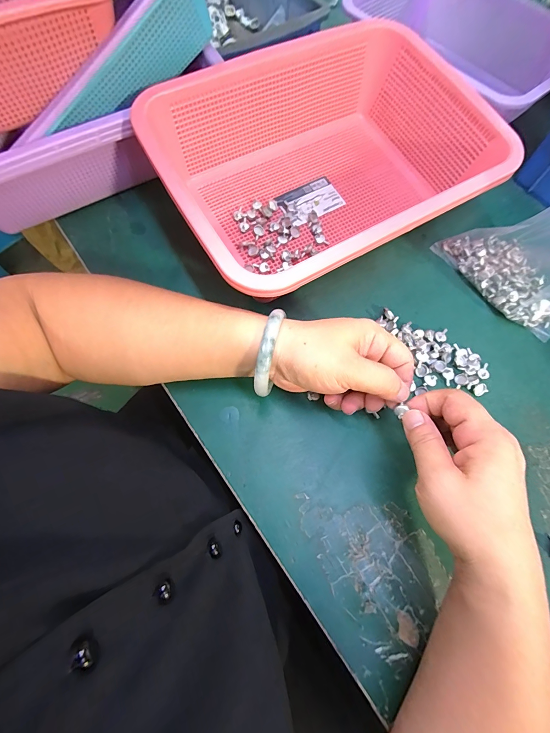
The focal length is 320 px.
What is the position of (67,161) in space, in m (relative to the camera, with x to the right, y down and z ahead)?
(-0.182, -0.180, 0.281)

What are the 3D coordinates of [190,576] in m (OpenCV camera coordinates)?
(-0.050, 0.125, 0.190)

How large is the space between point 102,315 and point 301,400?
0.175 meters

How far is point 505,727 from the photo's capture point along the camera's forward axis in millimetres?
159

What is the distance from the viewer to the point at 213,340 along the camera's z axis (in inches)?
9.29

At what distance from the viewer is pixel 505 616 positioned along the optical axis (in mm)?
165

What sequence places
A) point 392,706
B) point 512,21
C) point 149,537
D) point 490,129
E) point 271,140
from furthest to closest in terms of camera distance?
point 512,21 → point 271,140 → point 490,129 → point 392,706 → point 149,537

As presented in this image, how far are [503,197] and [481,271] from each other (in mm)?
135

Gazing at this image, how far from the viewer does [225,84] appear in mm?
297

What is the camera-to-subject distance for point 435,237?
0.359 m

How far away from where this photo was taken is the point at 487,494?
0.176 m

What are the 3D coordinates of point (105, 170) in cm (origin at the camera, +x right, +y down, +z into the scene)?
(-16.7, -19.4, 31.6)

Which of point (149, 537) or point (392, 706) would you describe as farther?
point (392, 706)

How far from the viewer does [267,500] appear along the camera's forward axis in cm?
25.8

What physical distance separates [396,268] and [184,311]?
0.756ft

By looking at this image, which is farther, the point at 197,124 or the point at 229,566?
the point at 197,124

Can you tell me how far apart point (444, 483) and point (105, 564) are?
19.0cm

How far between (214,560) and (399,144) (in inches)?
18.03

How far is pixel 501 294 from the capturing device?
31.6 cm

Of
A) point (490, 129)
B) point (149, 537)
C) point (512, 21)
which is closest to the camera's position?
point (149, 537)

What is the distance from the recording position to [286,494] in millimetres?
261

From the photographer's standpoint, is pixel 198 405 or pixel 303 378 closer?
pixel 303 378

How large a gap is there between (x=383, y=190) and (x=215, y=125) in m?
0.194
